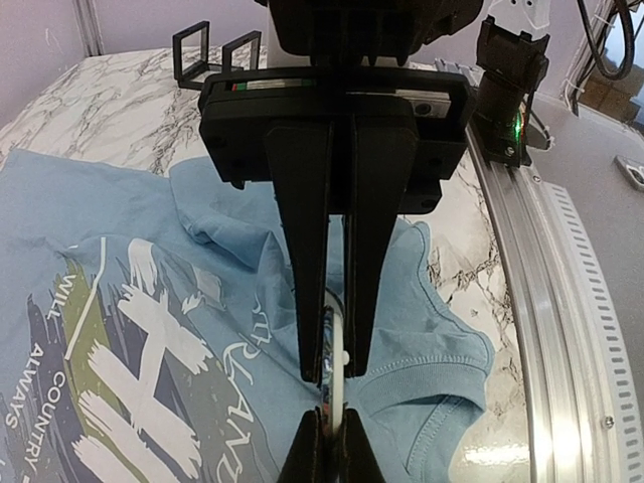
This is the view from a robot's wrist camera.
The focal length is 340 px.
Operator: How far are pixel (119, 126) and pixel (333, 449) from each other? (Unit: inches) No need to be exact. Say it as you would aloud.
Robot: seventeen inches
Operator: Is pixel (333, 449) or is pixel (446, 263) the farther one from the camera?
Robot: pixel (446, 263)
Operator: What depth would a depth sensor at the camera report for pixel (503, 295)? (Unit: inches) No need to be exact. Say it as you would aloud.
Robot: ten inches
